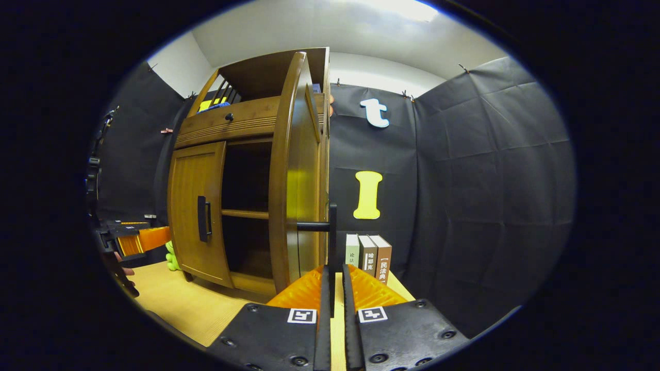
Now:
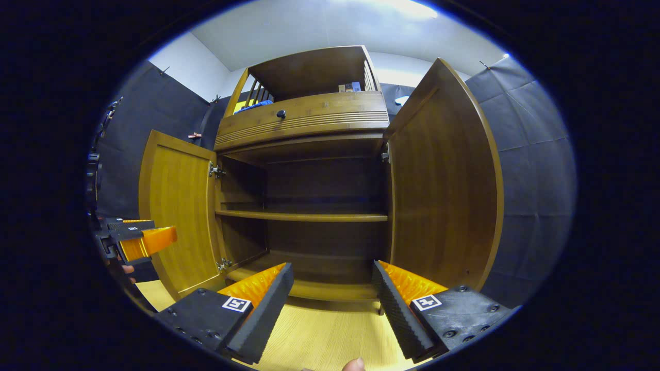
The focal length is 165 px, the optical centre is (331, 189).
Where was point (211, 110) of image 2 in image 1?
[184, 106]
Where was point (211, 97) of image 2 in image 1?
[187, 93]
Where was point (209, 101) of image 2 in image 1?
[185, 97]
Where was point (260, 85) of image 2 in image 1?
[228, 84]
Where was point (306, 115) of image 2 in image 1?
[250, 117]
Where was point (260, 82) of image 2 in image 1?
[228, 82]
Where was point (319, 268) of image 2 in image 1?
[267, 265]
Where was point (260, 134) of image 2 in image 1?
[211, 135]
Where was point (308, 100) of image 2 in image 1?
[255, 103]
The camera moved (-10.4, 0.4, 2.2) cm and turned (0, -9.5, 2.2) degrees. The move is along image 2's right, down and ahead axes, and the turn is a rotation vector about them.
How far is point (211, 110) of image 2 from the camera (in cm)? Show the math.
In image 1: (184, 106)
Lens distortion: too large to triangulate
Depth ≈ 88.3 cm
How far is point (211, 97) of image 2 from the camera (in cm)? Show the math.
In image 1: (187, 93)
Lens distortion: too large to triangulate
Depth ≈ 89.2 cm
